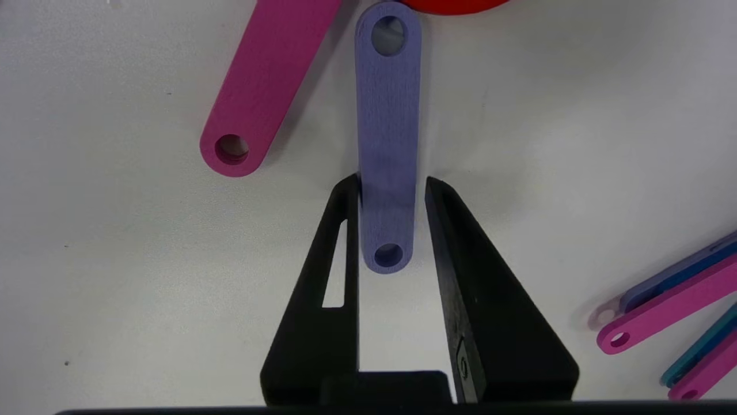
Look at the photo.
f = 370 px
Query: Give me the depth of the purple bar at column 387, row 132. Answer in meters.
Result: Around 0.105 meters.
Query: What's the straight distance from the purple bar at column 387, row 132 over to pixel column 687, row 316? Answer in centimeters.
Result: Around 18.1 centimeters.
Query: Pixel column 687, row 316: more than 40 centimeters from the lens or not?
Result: Nope.
